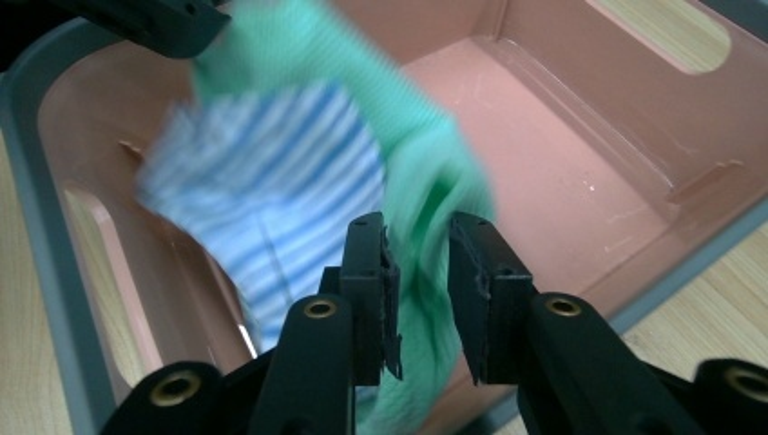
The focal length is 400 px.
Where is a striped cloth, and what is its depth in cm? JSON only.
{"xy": [263, 171], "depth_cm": 13.1}
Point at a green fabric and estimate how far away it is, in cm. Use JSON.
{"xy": [288, 44], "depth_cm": 12.9}
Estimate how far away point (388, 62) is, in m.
0.251
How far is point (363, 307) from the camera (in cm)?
6.9
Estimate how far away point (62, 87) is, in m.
0.150
